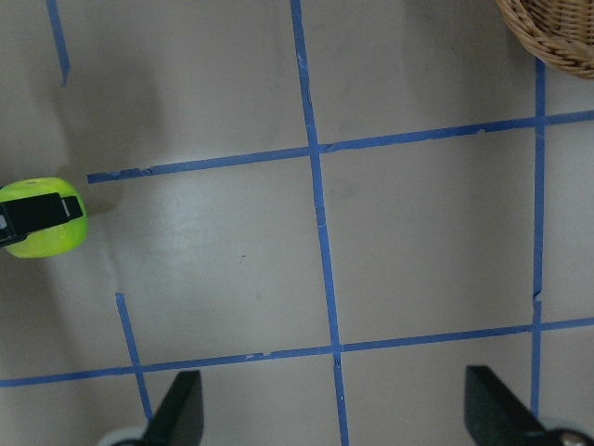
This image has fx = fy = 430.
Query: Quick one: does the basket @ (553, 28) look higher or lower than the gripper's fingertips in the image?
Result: Higher
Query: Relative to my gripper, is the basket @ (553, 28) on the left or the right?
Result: right
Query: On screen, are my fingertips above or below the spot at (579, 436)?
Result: Above
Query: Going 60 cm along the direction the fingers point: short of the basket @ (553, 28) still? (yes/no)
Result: No
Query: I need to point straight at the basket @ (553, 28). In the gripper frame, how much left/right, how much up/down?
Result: 23.2 cm right and 21.5 cm up
